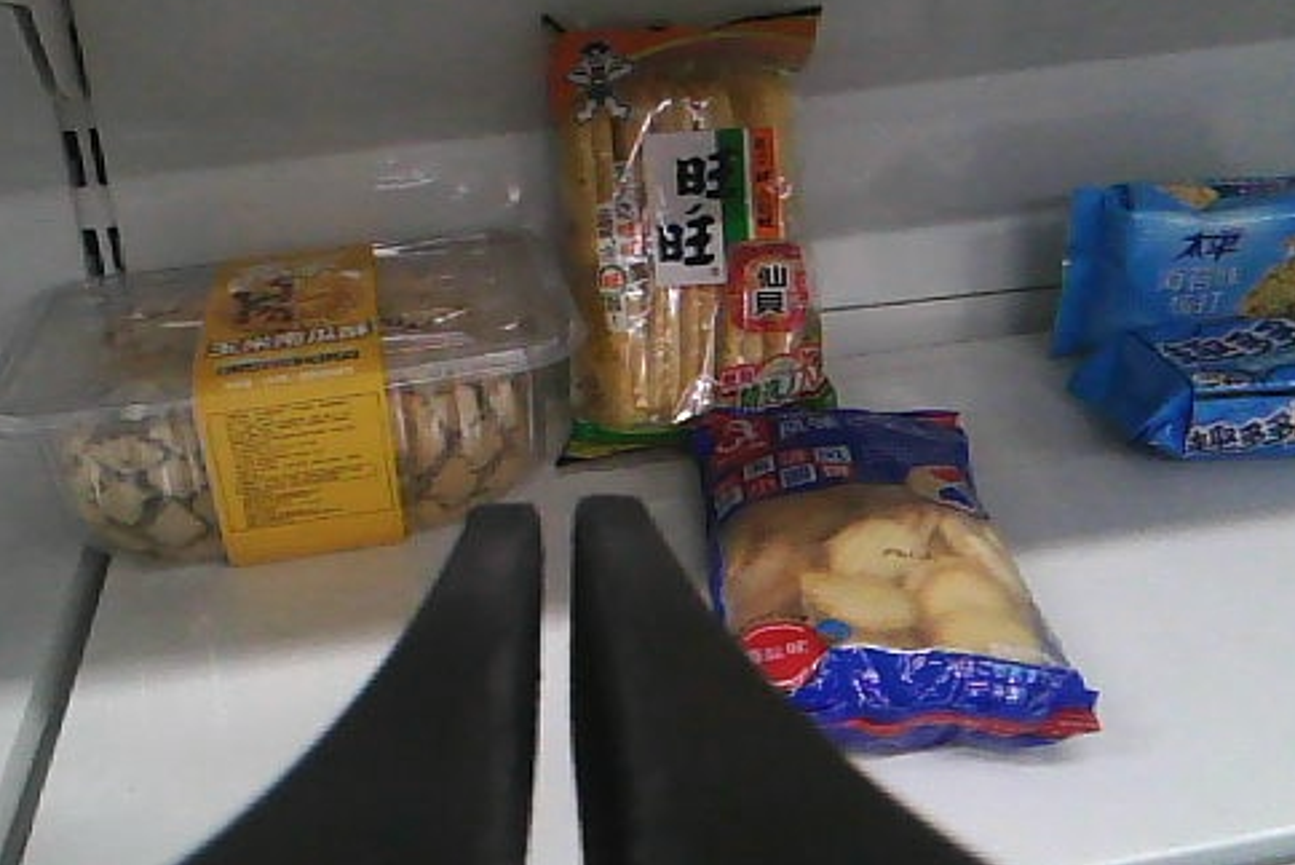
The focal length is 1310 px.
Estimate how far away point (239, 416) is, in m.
0.507
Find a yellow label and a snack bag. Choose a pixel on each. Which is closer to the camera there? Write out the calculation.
Yellow label: at (290, 384), depth ≈ 50.5 cm
Snack bag: at (865, 585), depth ≈ 44.5 cm
Depths: 44.5 < 50.5
Answer: snack bag
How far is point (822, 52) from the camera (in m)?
0.647
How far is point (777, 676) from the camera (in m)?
0.410
